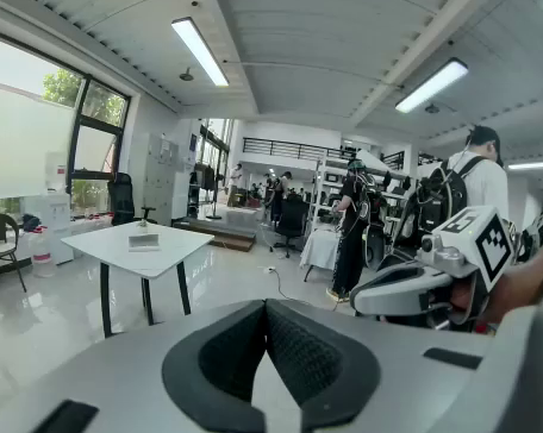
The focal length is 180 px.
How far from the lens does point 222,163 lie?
186.34 inches

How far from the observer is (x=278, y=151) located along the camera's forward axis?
4657 millimetres

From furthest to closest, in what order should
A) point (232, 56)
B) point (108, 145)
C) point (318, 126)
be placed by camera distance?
point (318, 126), point (108, 145), point (232, 56)

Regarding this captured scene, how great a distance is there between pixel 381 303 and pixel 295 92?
3358 mm

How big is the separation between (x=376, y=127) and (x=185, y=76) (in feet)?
11.80

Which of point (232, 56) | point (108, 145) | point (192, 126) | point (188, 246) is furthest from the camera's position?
point (192, 126)

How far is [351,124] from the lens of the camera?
3.29m

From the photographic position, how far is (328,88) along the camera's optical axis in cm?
242.2

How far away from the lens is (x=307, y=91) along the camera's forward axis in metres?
2.60

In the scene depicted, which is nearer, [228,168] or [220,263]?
[220,263]

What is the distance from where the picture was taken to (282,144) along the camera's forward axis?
462.3 centimetres

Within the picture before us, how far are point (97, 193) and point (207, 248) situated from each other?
222.4cm

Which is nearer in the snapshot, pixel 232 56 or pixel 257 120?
pixel 232 56

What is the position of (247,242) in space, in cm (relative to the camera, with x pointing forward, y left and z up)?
(346.0, 47.7, -50.2)

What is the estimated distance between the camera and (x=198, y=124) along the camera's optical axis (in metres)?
4.42

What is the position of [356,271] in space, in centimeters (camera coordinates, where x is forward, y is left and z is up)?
(191.3, -97.9, -63.4)

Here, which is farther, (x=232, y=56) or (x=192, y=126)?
(x=192, y=126)

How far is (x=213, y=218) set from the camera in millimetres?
4336

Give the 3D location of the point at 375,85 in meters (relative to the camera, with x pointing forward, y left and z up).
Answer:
(2.039, -1.515, 1.885)

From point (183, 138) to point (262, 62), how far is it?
9.607 feet

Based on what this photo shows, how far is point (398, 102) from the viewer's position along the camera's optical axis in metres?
1.87

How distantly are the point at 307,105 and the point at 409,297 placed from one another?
372.2 cm

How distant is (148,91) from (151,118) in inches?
21.51
